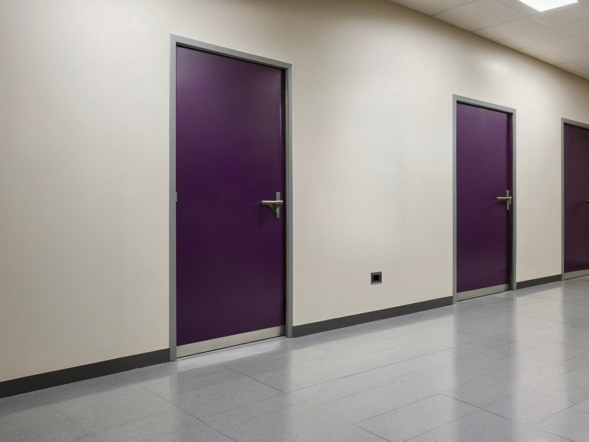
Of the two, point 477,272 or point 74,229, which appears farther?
point 477,272

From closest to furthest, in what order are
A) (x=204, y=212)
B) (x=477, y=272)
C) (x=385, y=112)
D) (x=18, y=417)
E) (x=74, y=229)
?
(x=18, y=417) → (x=74, y=229) → (x=204, y=212) → (x=385, y=112) → (x=477, y=272)

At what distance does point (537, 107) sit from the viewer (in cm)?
641

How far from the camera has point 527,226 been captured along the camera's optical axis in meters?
6.22

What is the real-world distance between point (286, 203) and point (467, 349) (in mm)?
1685

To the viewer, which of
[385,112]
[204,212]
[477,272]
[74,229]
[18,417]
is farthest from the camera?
[477,272]

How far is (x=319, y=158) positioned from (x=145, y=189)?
4.83 ft

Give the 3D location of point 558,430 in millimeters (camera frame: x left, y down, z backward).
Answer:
(-1164, 925, -2228)

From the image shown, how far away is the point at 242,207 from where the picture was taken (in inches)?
146

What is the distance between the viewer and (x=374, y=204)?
4.51 metres

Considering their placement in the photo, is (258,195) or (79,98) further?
(258,195)

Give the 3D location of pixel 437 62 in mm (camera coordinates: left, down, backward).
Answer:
(-1426, -1586, -5067)

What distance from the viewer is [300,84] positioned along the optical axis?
157 inches

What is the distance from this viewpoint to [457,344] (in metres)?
3.70

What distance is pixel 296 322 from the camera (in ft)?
12.9

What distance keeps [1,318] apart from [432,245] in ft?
12.2

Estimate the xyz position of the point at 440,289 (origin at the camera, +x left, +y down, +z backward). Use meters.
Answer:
(-1.47, 0.69, -5.10)

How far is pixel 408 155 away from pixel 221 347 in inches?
98.7

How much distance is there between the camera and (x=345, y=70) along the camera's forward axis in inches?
169

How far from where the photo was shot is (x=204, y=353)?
138 inches

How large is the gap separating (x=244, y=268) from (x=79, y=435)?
1.69 metres

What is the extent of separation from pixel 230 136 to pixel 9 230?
1.54 m
